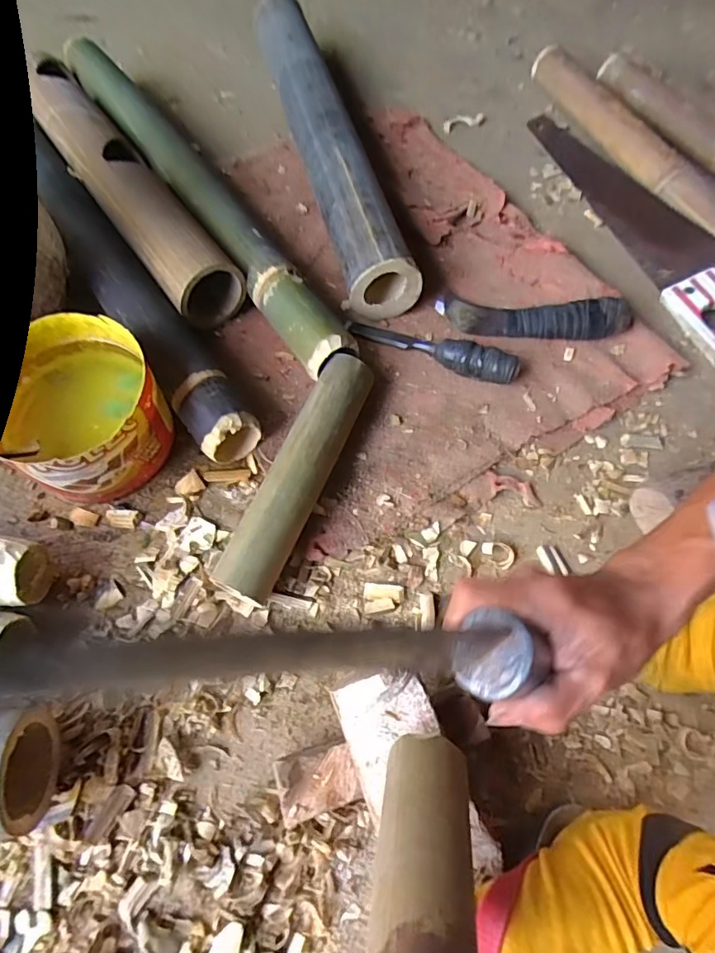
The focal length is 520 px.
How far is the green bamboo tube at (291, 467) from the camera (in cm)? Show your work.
Edges: (356, 356), (234, 596)
True size ~ 25.8 cm
Size in the image = sqrt((356 - 234)**2 + (596 - 356)**2) = 269 px
Depth = focal length * true size / size in the image = 520 * 25.8 / 269 = 49.9 cm
